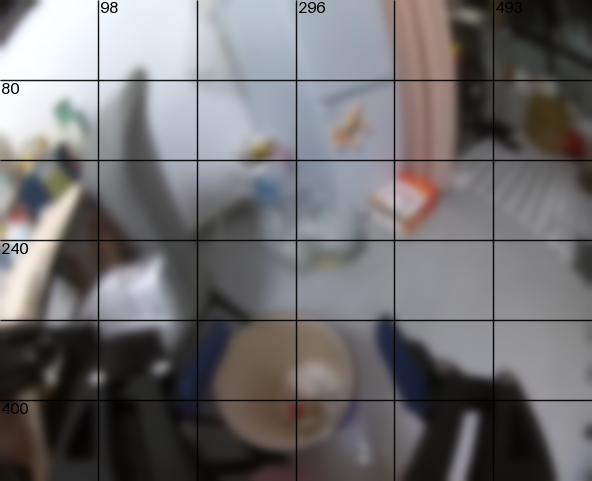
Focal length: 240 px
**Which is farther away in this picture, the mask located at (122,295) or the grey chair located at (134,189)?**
the grey chair

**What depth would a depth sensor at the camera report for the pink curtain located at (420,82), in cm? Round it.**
69 cm

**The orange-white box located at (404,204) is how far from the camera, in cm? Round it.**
92 cm

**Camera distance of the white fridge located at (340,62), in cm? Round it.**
61 cm

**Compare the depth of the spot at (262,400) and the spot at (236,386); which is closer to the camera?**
the spot at (236,386)

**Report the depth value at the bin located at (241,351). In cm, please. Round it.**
41 cm

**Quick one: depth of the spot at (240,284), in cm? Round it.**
102 cm

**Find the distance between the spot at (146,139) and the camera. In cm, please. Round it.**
34 cm

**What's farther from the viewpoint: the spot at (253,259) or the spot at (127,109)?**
the spot at (253,259)

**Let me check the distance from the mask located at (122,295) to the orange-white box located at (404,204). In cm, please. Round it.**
98 cm

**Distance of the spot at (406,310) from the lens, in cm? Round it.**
74 cm

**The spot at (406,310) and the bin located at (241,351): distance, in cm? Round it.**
58 cm

